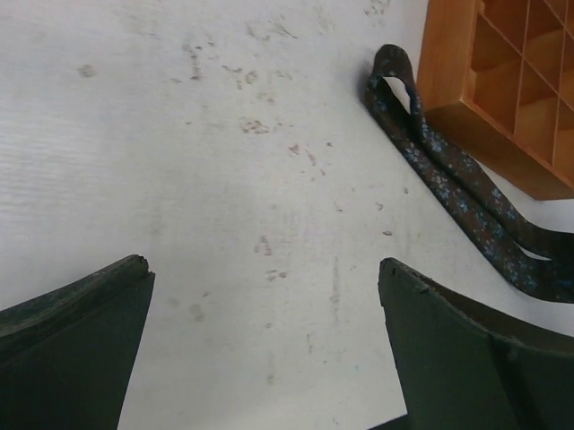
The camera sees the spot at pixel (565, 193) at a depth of 45.2 cm.
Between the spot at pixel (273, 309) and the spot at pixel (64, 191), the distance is 14.5 cm.
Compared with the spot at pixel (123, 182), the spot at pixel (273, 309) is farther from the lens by 5.3 cm.
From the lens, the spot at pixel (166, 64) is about 22.2 cm away.
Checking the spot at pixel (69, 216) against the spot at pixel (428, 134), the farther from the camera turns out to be the spot at pixel (428, 134).
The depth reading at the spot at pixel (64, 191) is 18.9 cm.
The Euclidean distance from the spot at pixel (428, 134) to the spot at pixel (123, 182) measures 25.6 cm.
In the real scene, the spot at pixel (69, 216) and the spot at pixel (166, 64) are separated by 10.1 cm, point to point.
